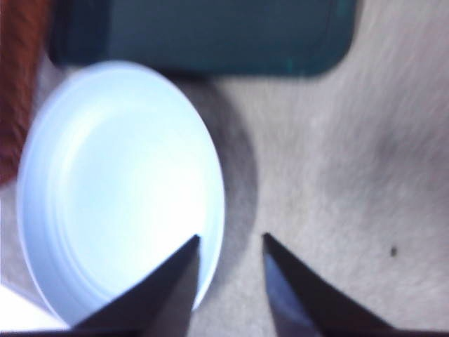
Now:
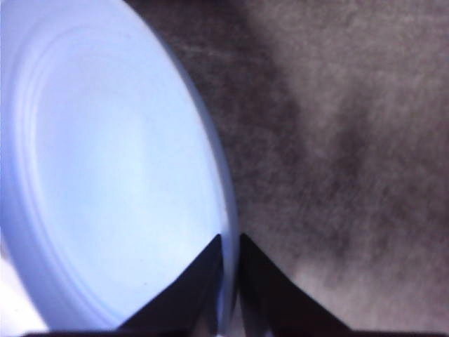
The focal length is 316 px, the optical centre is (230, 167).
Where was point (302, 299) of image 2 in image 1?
on the gripper
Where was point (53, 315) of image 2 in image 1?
[62, 306]
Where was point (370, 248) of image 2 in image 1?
[284, 208]
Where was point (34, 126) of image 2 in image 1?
[67, 160]
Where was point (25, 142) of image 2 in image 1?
[57, 172]
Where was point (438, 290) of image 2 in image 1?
[319, 225]
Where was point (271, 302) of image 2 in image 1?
on the gripper
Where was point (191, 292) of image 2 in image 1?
on the gripper
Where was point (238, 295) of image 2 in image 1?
on the gripper
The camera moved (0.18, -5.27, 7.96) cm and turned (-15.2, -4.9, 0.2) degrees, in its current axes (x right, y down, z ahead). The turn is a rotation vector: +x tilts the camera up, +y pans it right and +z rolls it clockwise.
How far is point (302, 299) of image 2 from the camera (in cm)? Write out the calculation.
Same point in image 1: it moves with the camera, so can't triangulate
Depth by eye ≈ 7.7 cm
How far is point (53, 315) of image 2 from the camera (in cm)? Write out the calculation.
Same point in image 1: (62, 306)
Lens distortion: small
Without the rotation = (62, 306) rotated by (15.2, 4.9, -0.2) degrees = (106, 212)
Disparity in y = 212 − 315 = -103 px
Pixels from centre = 212 − 167 = 45 px
Depth = (focal length × move down − pixels from centre × move ahead) ÷ disparity = (316 × (-5.27) − 45 × 7.96) ÷ (-103) = (-1665.32 − 358.2) ÷ (-103) = -2023.52 ÷ (-103) = 19.6 cm
